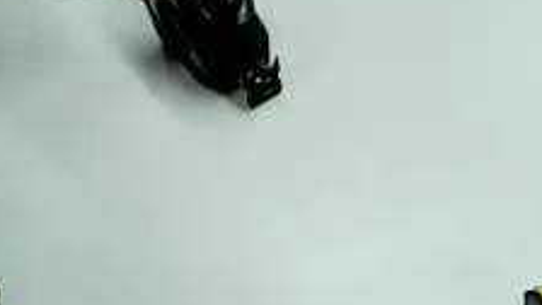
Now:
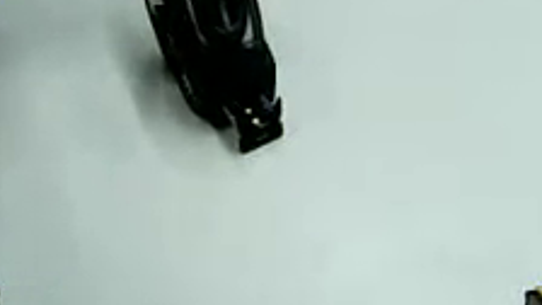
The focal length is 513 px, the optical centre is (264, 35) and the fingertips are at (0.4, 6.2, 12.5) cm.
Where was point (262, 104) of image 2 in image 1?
[261, 66]
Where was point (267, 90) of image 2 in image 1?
[263, 55]
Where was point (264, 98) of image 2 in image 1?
[262, 61]
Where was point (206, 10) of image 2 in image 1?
out of view
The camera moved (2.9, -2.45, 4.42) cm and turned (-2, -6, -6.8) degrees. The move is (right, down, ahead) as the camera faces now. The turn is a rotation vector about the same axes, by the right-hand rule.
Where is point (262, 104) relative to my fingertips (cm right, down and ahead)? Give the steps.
In image 1: (261, 66)
Lens distortion: small
Without the rotation = (261, 66) rotated by (2, 6, 6.8) degrees = (312, 51)
Shift in y = 51 − 104 = -53 px
Pixels from centre = 51 − 35 = 16 px
Depth = (focal length × move down − pixels from centre × move ahead) ÷ shift = (513 × (-2.45) − 16 × 4.42) ÷ (-53) = (-1256.85 − 70.72) ÷ (-53) = -1327.57 ÷ (-53) = 25.0 cm
Right of the camera = (x − centre x) × depth ÷ focal length = (262 − 264) × 25.0 ÷ 513 = -0.1 cm
Down from the camera = (y − centre y) × depth ÷ focal length = (104 − 35) × 25.0 ÷ 513 = 3.4 cm
Offset = (right, down, depth) − fingertips = (-0.1, 3.4, 25.0) − (0.4, 6.2, 12.5) = (-0.5, -2.8, 12.5) cm
Between the fingers? no
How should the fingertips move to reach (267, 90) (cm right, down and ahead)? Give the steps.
In image 1: (263, 55)
Lens distortion: small
Without the rotation = (263, 55) rotated by (2, 6, 6.8) degrees = (315, 40)
Shift in y = 40 − 90 = -50 px
Pixels from centre = 40 − 35 = 5 px
Depth = (focal length × move down − pixels from centre × move ahead) ÷ shift = (513 × (-2.45) − 5 × 4.42) ÷ (-50) = (-1256.85 − 22.1) ÷ (-50) = -1278.95 ÷ (-50) = 25.6 cm
Right of the camera = (x − centre x) × depth ÷ focal length = (267 − 264) × 25.6 ÷ 513 = 0.1 cm
Down from the camera = (y − centre y) × depth ÷ focal length = (90 − 35) × 25.6 ÷ 513 = 2.7 cm
Offset = (right, down, depth) − fingertips = (0.1, 2.7, 25.6) − (0.4, 6.2, 12.5) = (-0.3, -3.5, 13.1) cm
Between the fingers? no
